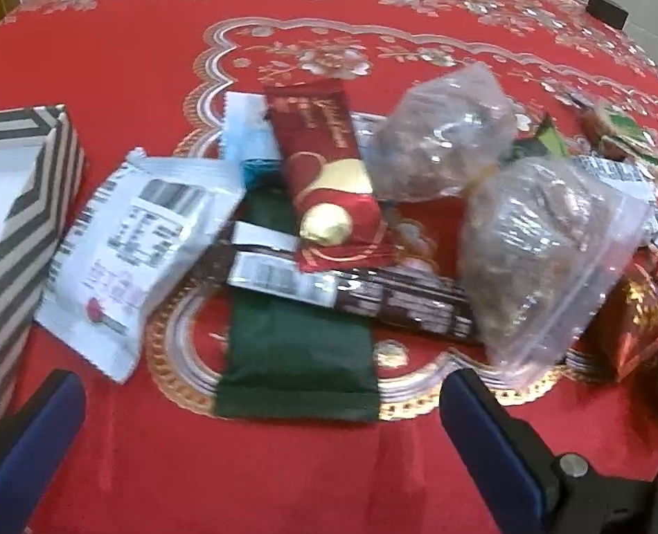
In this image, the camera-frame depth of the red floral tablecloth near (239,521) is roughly 10.9 cm.
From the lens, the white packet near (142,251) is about 13.0 cm away.
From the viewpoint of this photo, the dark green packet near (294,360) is 13.2 cm away.
